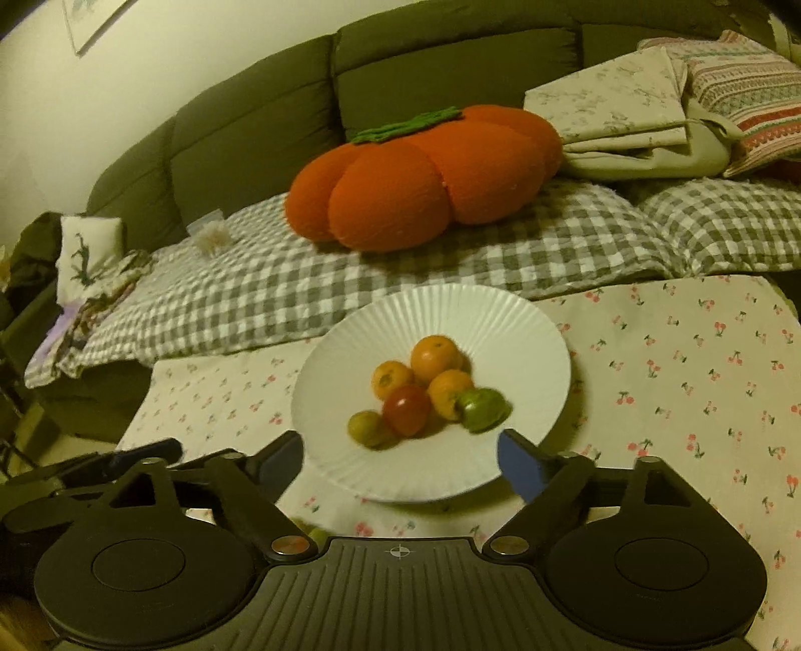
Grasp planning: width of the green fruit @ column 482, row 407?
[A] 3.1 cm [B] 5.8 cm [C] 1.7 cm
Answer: A
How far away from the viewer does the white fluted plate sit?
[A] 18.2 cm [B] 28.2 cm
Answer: B
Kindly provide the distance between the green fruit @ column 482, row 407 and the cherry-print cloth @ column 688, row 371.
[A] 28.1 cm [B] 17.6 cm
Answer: B
